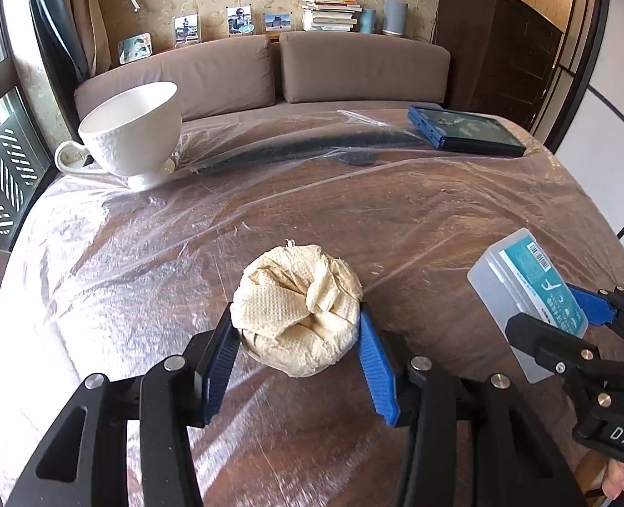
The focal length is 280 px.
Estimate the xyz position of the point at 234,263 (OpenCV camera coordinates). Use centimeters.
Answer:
(-4.6, 0.6, 16.0)

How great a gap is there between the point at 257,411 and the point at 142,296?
0.094 meters

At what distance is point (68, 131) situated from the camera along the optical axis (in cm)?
82.9

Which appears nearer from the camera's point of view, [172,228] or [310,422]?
[310,422]

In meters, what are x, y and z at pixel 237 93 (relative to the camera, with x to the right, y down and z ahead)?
(-0.320, -0.697, 1.048)

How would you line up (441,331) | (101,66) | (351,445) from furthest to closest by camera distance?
(101,66)
(441,331)
(351,445)

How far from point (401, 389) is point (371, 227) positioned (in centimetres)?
12.3

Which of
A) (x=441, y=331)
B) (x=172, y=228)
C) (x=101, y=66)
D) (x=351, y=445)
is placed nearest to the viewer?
(x=351, y=445)

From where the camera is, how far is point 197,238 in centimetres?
16.9

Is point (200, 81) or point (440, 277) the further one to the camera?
point (200, 81)

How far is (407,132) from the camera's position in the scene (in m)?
0.253

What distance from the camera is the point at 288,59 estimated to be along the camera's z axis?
3.336 feet

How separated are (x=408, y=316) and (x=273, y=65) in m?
1.267

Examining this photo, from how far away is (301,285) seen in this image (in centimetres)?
11.4

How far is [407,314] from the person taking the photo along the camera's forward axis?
147mm

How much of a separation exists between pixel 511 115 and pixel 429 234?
185.9 centimetres

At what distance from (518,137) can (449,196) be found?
24.4cm

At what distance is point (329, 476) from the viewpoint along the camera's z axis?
0.317 ft

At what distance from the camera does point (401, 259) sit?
0.168m

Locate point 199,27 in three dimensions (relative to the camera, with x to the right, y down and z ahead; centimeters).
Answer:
(-52.2, -108.7, 93.3)

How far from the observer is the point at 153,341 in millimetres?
128

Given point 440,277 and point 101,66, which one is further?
point 101,66

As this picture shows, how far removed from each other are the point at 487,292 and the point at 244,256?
0.149 meters
